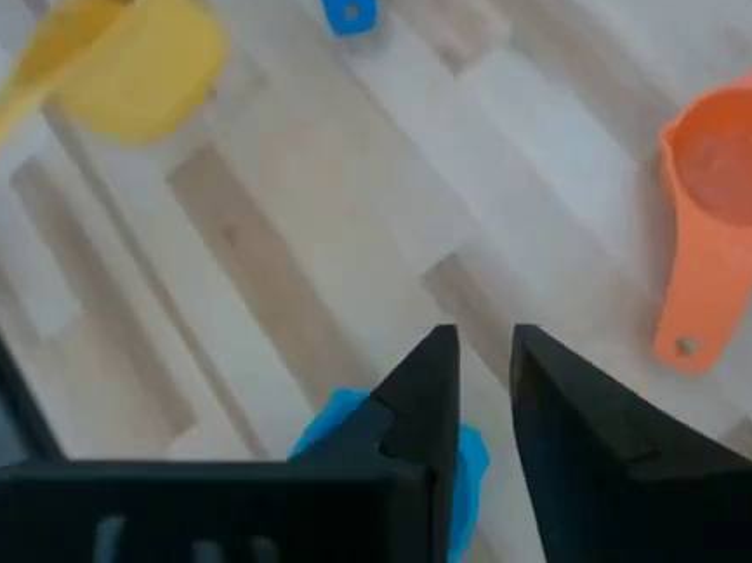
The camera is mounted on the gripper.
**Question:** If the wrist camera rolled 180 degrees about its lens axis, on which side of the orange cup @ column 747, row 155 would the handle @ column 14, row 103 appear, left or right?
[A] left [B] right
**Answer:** B

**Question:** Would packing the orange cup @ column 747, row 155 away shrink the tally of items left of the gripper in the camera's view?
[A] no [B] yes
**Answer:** A

